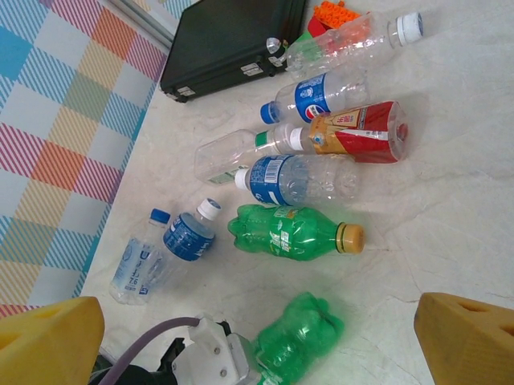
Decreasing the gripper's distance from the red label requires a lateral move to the right.
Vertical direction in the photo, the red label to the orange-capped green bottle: down.
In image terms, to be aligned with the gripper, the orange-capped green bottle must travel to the left.
